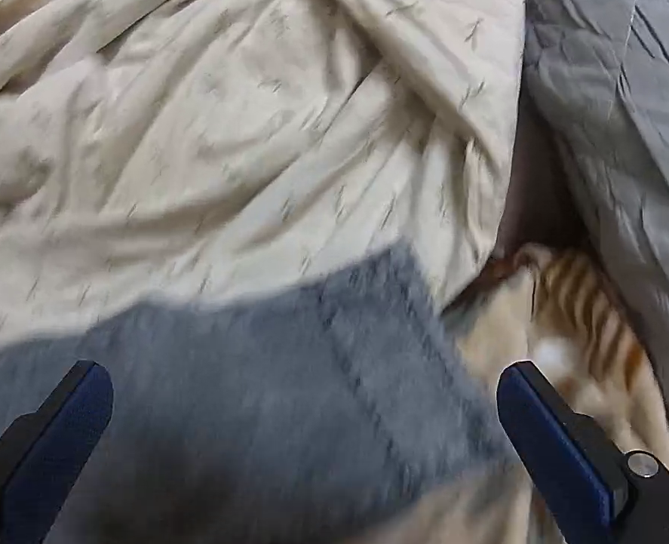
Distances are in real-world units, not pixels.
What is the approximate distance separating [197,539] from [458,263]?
206 mm

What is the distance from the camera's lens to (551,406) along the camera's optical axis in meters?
0.090

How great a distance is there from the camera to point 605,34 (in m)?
0.239

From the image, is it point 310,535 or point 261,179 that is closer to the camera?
point 310,535

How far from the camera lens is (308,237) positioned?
0.946 ft

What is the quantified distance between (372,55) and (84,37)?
0.740 ft

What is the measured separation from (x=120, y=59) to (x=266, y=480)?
1.033ft

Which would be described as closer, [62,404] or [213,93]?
[62,404]

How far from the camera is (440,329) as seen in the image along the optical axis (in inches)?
9.80

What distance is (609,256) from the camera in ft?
0.906

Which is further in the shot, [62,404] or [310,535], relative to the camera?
[310,535]

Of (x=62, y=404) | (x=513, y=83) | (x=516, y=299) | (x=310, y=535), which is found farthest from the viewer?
(x=516, y=299)

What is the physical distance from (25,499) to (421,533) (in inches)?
7.66

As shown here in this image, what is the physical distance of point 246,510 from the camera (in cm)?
21.5

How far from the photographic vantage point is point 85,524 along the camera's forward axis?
19.7 centimetres

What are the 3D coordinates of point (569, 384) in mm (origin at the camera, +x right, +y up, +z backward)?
(139, -68, -242)

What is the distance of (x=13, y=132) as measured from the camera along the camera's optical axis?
0.930 feet

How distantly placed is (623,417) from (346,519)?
16.3 cm

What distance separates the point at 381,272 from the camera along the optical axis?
277 mm

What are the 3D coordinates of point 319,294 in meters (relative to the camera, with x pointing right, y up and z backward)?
(-0.009, -0.014, -0.277)

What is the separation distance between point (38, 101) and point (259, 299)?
0.231 metres

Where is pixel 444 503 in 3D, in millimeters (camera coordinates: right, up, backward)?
(58, -121, -215)

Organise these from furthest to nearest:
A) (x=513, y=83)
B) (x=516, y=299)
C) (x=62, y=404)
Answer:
(x=516, y=299)
(x=513, y=83)
(x=62, y=404)
